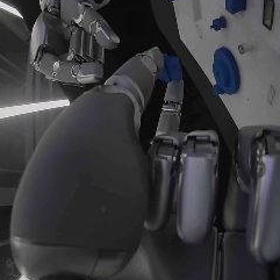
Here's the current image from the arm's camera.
Say the depth of the spot at (6, 193). No need to be exact.
1.9 meters

Tell me the distance from the camera to the spot at (5, 51). No need to be exact.
2.0 meters

How far into the scene is the spot at (270, 45), counting from the camera? No need to be exact.
0.1 meters

I want to know how far the spot at (12, 103) is from the camera. No need to be exact.
2.2 meters

